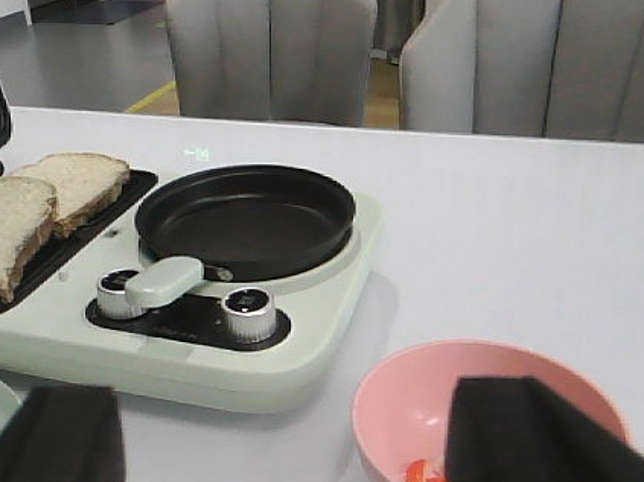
<question>Nearer to camera: the surface at (210, 233), or the surface at (285, 291)?</question>
<answer>The surface at (285, 291).</answer>
<question>In this picture, how far from the camera is the surface at (358, 292)? Answer in cm.</question>
<answer>~52.0 cm.</answer>
<question>How far is the surface at (434, 180) away from the surface at (210, 233)? Answer in cm.</question>
<answer>~30.4 cm.</answer>
<question>What's the camera's distance to the surface at (448, 280)? Answer in cm.</question>
<answer>~61.7 cm.</answer>
<question>What distance is the surface at (434, 180) from the camera at? Answer in cm.</question>
<answer>~79.2 cm.</answer>
<question>Using depth, how far is the surface at (358, 292) from the surface at (285, 291)? Answer in cm.</question>
<answer>~5.9 cm.</answer>
<question>Please determine whether the surface at (186, 462) is closer to the camera than the surface at (232, 95).</question>
<answer>Yes.</answer>
